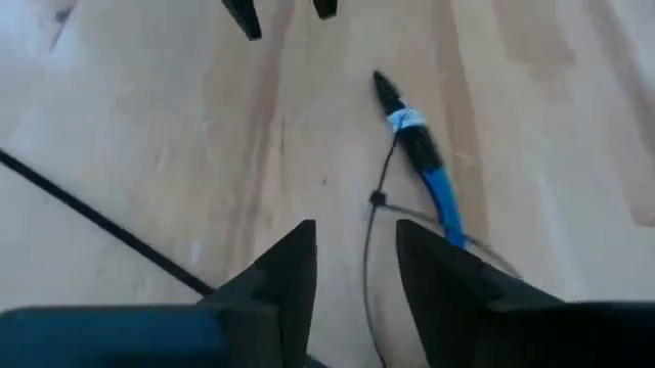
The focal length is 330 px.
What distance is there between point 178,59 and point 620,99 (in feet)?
0.82

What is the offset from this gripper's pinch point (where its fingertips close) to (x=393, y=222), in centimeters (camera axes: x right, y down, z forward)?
(2.0, -0.1, 4.2)

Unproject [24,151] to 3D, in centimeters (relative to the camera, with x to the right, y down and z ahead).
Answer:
(-14.1, -1.5, 15.4)

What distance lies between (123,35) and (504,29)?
8.95 inches

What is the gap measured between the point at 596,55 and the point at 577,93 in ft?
0.12

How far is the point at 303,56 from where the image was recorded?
0.616 ft

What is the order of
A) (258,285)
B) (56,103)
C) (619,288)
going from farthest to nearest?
1. (56,103)
2. (619,288)
3. (258,285)

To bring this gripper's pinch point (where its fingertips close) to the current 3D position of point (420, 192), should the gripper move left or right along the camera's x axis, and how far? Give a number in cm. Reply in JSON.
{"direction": "right", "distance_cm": 3.4}

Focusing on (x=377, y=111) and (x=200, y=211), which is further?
(x=377, y=111)

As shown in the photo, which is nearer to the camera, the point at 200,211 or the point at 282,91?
the point at 200,211

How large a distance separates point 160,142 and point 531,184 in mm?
183

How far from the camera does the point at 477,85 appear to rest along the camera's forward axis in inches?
7.37

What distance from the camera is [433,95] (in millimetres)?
182

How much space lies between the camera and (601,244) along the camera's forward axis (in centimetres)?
15.2

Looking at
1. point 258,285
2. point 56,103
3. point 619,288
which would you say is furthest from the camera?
point 56,103

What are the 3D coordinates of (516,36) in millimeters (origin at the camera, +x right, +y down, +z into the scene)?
(119, -92, 205)

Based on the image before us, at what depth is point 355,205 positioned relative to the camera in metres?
0.15

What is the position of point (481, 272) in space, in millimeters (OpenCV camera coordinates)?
(33, 19, 71)

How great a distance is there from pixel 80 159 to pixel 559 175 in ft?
0.76

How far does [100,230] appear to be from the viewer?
142mm

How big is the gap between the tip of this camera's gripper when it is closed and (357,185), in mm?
52

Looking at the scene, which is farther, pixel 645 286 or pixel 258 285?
pixel 645 286

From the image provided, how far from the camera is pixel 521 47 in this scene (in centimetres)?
20.1

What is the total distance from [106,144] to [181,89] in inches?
1.78

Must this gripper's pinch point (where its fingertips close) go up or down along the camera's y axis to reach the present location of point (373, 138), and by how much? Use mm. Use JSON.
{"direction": "up", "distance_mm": 41}

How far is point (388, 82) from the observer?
18.0 centimetres

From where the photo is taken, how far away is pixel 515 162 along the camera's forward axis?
168 millimetres
